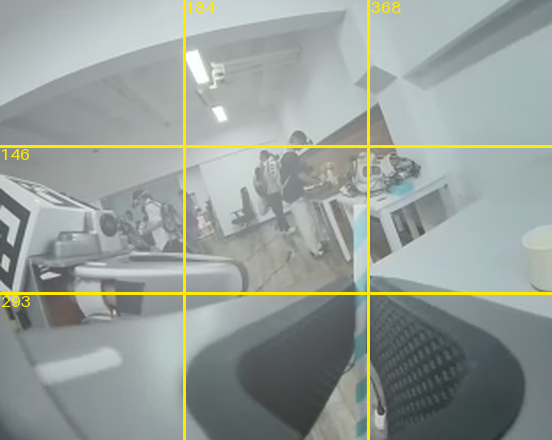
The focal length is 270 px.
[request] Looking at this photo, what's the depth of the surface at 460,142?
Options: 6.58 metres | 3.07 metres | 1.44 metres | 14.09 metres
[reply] 1.44 metres
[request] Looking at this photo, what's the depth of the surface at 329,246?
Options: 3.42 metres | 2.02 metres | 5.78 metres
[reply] 3.42 metres
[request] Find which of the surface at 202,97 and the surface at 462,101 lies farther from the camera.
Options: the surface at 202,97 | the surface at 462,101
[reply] the surface at 202,97
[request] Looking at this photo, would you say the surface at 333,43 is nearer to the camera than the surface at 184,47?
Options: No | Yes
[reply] No
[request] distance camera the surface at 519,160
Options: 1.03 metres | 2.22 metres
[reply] 1.03 metres
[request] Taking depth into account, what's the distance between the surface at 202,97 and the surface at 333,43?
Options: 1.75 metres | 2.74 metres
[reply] 2.74 metres
